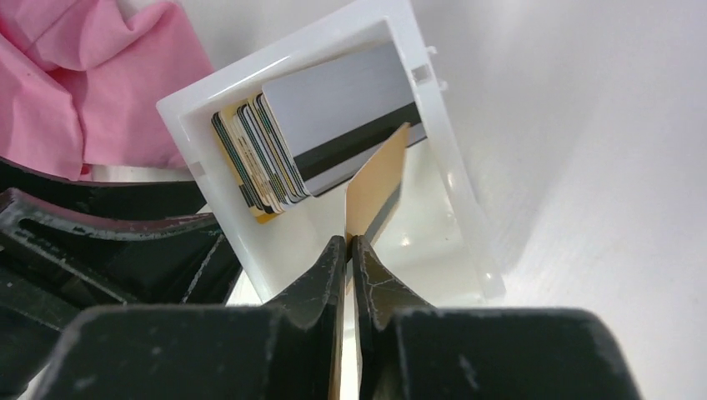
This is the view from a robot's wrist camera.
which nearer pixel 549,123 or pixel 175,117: pixel 175,117
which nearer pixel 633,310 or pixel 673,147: pixel 673,147
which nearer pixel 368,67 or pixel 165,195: pixel 368,67
